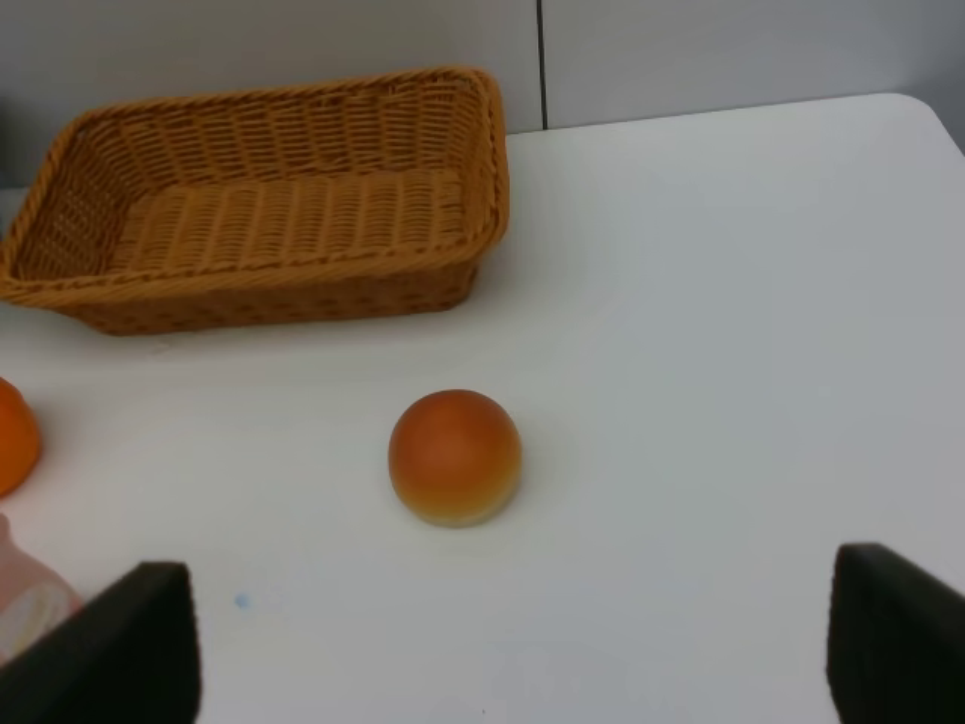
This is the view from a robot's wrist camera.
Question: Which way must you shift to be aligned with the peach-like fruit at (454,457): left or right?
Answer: left

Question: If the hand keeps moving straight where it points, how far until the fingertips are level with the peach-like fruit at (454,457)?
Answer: 270 millimeters

